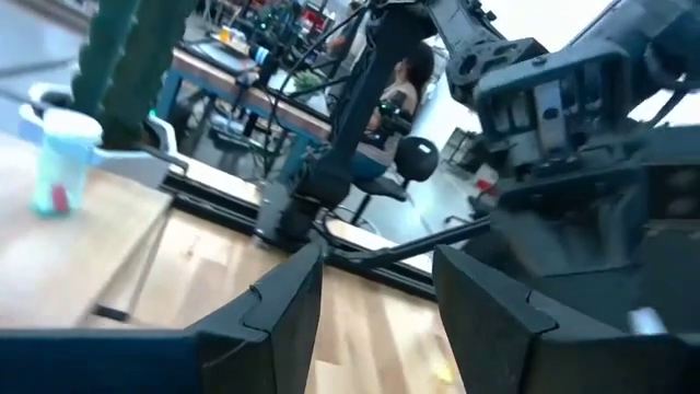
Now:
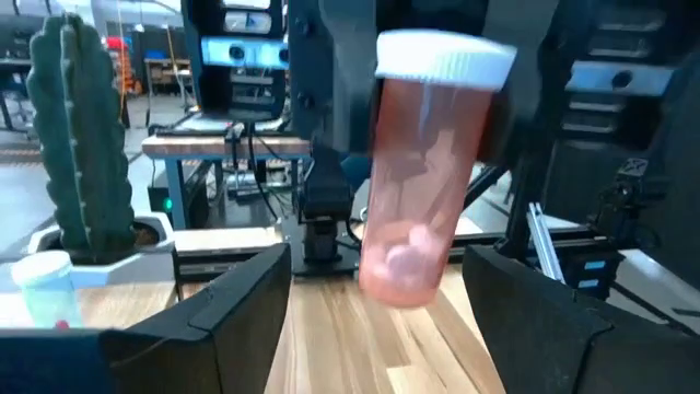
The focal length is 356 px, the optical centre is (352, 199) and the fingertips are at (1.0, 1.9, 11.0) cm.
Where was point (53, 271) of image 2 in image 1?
[79, 137]
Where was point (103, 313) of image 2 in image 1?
[96, 196]
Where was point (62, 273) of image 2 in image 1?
[87, 143]
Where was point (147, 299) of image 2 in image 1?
[140, 201]
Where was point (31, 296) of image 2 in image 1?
[46, 152]
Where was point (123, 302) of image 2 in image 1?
[117, 194]
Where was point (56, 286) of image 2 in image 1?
[69, 151]
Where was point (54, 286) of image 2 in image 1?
[67, 150]
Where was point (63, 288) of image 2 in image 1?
[75, 157]
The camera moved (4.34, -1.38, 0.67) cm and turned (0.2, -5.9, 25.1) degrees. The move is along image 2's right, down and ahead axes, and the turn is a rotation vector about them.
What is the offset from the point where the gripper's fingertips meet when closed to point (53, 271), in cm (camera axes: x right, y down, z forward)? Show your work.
Same point in image 1: (79, 137)
Lens distortion: small
Corrected for the turn = (79, 137) rotated by (-0.2, 5.9, -25.1) degrees = (132, 248)
Disparity in x = 132 - 53 = 79 px
Pixels from centre = 132 - 352 = -220 px
Depth = (focal length * move right - pixels from centre * move ahead) / disparity = (356 * 4.34 - (-220) * 0.67) / 79 = (1545.04 - (-147.4)) / 79 = 1692.44 / 79 = 21.4 cm
Right of the camera: about -18.3 cm
Down from the camera: about 4.4 cm
From the fingertips = (right, down, depth) - fingertips = (-18.3, 4.4, 21.4) - (1.0, 1.9, 11.0) = (-19.3, 2.5, 10.4) cm
Would the fingertips close on that exact spot? no
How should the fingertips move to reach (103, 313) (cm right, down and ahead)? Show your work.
Same point in image 1: (96, 196)
Lens distortion: small
Corrected for the turn = (96, 196) rotated by (-0.2, 5.9, -25.1) degrees = (168, 292)
Disparity in x = 168 - 103 = 65 px
Pixels from centre = 168 - 352 = -184 px
Depth = (focal length * move right - pixels from centre * move ahead) / disparity = (356 * 4.34 - (-184) * 0.67) / 65 = (1545.04 - (-123.28)) / 65 = 1668.32 / 65 = 25.7 cm
Right of the camera: about -18.2 cm
Down from the camera: about 8.3 cm
From the fingertips = (right, down, depth) - fingertips = (-18.2, 8.3, 25.7) - (1.0, 1.9, 11.0) = (-19.2, 6.4, 14.7) cm
Would the fingertips close on that exact spot? no
